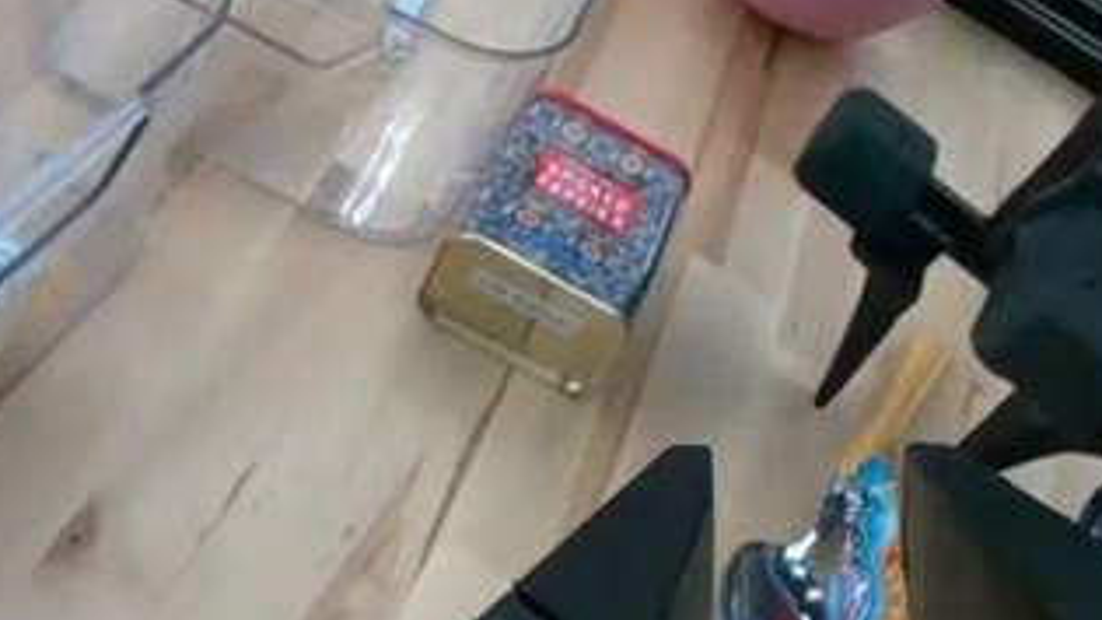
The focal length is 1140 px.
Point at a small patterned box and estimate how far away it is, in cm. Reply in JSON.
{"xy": [551, 257], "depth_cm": 35.5}
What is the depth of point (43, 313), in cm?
30.9
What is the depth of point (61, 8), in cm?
33.4
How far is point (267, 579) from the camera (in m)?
0.305
